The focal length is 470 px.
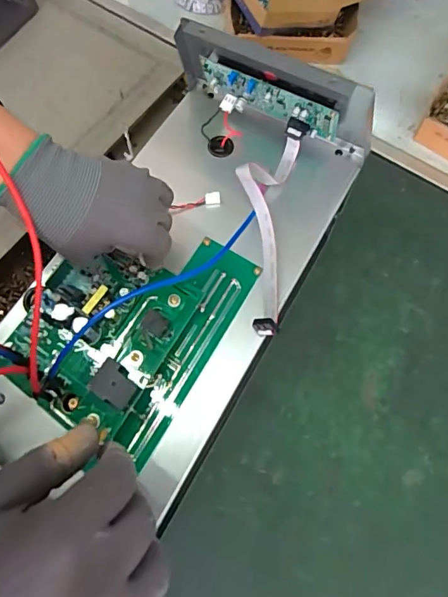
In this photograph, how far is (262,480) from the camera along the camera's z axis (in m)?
0.570

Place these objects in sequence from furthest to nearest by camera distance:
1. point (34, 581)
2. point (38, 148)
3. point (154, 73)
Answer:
point (154, 73) → point (38, 148) → point (34, 581)

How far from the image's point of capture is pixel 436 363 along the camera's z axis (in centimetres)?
60.2

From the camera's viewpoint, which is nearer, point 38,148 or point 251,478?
point 38,148

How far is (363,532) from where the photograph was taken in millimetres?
566

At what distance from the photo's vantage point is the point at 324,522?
1.861 ft

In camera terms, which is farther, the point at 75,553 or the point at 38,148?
the point at 38,148

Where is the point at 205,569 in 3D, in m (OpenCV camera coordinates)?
(-0.025, 0.250, 0.552)

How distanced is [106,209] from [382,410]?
1.374 ft

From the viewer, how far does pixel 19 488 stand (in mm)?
254

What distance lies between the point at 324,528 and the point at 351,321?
0.213 m

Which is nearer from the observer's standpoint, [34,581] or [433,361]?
[34,581]

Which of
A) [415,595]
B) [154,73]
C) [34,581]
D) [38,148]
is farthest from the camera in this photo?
[154,73]

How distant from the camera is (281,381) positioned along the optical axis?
582 mm

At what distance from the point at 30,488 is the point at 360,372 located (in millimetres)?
423

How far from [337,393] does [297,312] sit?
9.6cm

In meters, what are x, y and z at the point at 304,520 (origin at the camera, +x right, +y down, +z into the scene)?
(0.075, 0.208, 0.567)

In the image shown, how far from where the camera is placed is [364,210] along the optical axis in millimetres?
628

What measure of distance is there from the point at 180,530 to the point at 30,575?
359 millimetres

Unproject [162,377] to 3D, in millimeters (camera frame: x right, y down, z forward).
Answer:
(-53, 55, 402)

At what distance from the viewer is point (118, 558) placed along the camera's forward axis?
0.789ft

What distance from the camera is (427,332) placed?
2.008ft

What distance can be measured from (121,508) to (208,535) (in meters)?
0.331
